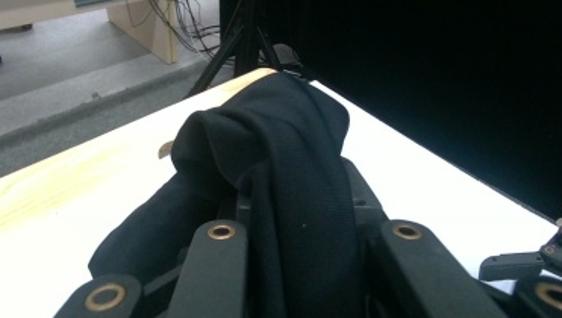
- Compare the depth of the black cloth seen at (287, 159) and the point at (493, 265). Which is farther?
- the point at (493, 265)
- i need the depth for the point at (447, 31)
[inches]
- 37.9 inches
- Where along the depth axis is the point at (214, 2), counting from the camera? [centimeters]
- 164.4 centimeters
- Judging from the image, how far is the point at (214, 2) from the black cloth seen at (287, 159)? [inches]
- 70.3 inches
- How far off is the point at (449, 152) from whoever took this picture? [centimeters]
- 109.9 centimeters
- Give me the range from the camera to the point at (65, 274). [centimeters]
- 26.8 centimeters
